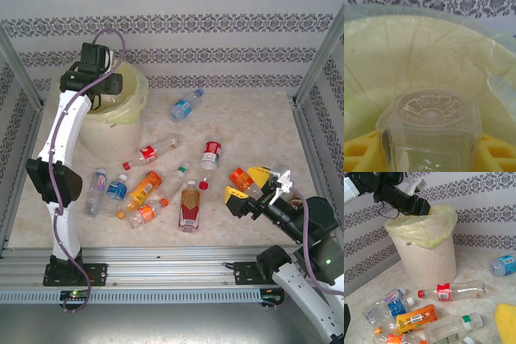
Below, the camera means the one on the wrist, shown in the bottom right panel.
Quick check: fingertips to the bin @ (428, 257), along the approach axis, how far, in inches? approximately 16.1 in
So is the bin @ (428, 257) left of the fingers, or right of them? right
